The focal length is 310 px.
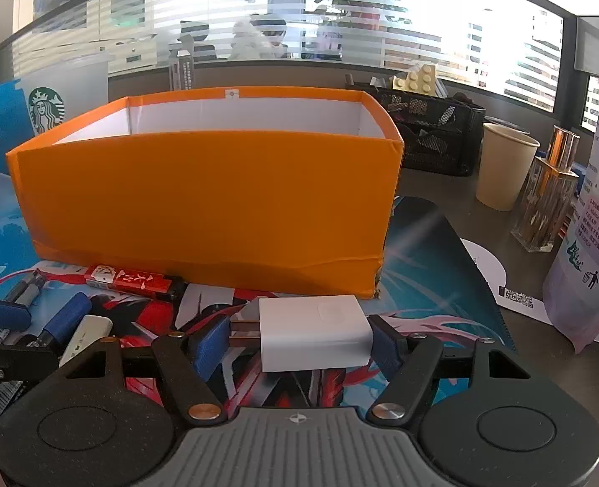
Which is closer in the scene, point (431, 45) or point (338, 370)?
point (338, 370)

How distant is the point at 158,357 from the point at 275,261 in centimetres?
10.8

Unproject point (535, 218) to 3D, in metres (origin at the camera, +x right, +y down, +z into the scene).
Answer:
(0.234, -0.025, 0.245)

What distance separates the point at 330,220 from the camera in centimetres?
16.3

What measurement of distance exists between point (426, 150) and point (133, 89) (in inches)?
21.51

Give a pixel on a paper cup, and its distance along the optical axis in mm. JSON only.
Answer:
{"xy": [504, 164], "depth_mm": 293}

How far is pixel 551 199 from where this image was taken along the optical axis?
226mm

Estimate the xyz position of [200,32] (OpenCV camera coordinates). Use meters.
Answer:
(-0.174, -0.374, 0.443)

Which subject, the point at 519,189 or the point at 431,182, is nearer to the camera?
the point at 519,189

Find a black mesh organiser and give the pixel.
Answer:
(437, 131)

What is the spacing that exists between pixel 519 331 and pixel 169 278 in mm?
241

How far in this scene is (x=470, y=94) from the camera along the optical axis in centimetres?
42.2

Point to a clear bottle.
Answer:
[551, 193]

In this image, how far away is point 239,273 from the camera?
0.189 metres

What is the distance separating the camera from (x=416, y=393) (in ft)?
0.206

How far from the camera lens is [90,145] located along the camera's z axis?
0.147 metres

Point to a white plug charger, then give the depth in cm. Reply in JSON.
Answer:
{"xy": [315, 332], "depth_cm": 12.3}

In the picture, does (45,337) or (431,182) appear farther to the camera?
(431,182)

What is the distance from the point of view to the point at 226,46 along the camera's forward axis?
1.492 ft

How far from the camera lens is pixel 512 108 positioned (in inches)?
16.34

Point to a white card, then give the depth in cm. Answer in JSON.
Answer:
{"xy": [499, 277], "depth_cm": 21.7}

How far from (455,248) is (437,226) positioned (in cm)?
3.5
